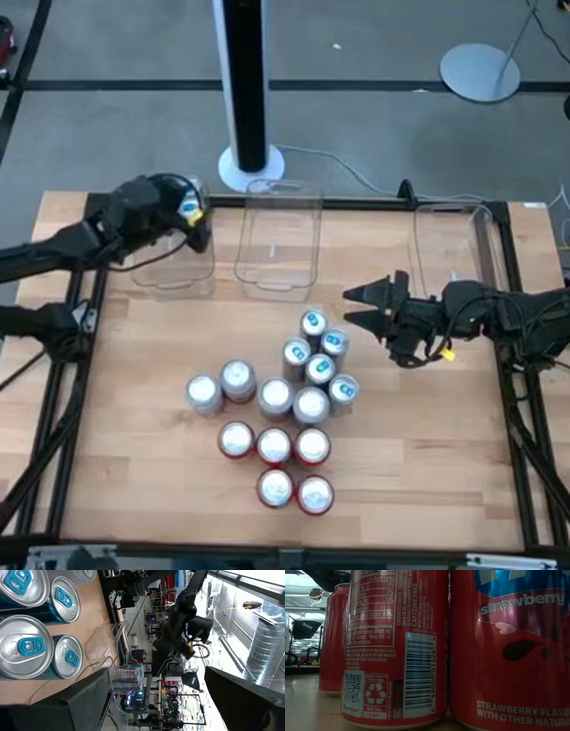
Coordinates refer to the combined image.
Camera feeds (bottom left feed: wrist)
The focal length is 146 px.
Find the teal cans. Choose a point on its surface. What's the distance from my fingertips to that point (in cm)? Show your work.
Where the fingertips would meet: pixel (156, 675), depth ≈ 10.9 cm
Teal cans: pixel (27, 650), depth ≈ 11.8 cm
Ahead = object depth - fingertip depth = 11.8 - 10.9 = 0.9 cm
Right of the fingertips ≈ -10.5 cm
Down from the fingertips ≈ -1.8 cm
Distance = √(ahead² + right² + down²) = √(0.9² + (-10.5)² + (-1.8)²) = 10.7 cm
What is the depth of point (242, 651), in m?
3.166
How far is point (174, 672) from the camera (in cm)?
346.1
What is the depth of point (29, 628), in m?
0.123
